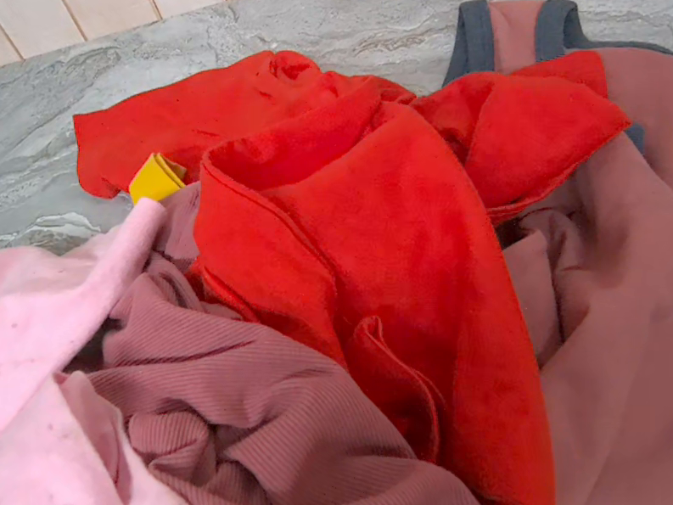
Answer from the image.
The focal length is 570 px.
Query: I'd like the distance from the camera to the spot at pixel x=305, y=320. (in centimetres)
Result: ~21.8 cm
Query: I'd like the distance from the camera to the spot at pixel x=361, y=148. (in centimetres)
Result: ~24.7 cm
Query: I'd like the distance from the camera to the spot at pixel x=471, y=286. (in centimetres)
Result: ~22.2 cm
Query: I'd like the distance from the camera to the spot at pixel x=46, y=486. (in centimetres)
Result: ~17.9 cm
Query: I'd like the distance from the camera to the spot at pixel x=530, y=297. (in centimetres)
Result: ~24.8 cm
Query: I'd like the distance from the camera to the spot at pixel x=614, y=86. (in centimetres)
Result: ~32.6 cm
